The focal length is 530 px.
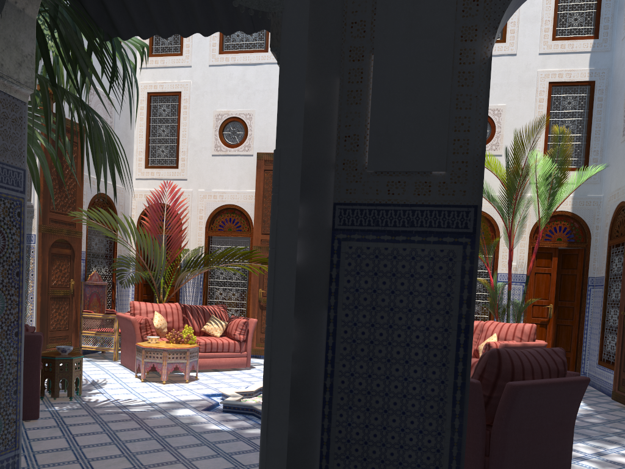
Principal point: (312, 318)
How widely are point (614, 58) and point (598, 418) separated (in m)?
4.02

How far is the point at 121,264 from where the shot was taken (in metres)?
6.52

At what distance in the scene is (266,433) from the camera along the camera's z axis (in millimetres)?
1604

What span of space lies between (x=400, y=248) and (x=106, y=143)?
1.73 m

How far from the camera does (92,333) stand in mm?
5955

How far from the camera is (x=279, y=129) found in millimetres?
1559

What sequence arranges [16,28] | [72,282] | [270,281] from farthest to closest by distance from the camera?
1. [72,282]
2. [16,28]
3. [270,281]

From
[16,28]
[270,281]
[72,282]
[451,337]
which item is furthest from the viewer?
[72,282]

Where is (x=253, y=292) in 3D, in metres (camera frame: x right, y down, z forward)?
(-0.73, -0.33, 6.61)

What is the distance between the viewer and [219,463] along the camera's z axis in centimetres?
269

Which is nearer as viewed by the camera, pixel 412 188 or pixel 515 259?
pixel 412 188

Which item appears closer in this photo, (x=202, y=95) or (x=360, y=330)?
(x=360, y=330)

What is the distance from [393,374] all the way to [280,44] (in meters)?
1.08

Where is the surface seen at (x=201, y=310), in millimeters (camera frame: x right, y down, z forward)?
(-1226, -93, 5885)

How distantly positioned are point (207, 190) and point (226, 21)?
4.34 m

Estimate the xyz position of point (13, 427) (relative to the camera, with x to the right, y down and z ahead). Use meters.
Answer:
(-1.16, 0.42, 2.08)

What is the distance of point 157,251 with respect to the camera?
5.74m

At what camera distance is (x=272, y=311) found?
159cm

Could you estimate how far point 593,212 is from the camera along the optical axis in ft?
19.3

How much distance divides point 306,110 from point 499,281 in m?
4.79

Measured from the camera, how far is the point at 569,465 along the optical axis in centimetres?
262

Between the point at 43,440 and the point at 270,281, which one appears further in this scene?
the point at 43,440

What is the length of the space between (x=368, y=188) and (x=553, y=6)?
221 inches
